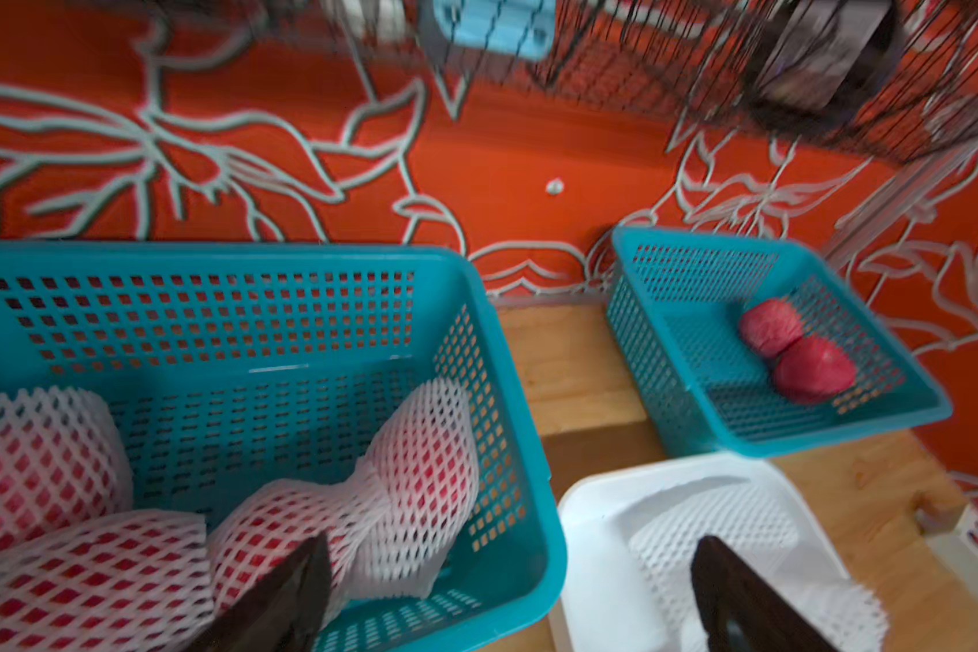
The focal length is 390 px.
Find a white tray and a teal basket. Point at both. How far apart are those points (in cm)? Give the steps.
White tray: at (617, 645), depth ≈ 29.0 cm
Teal basket: at (690, 280), depth ≈ 53.1 cm
Difference in the image plane ≈ 33.1 cm
Depth difference = 53.1 - 29.0 = 24.1 cm
Total distance = √(difference in the image plane² + depth difference²) = √(33.1² + 24.1²) = 40.9 cm
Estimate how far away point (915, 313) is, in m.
0.607
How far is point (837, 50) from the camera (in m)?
0.222
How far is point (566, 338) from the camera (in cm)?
46.7
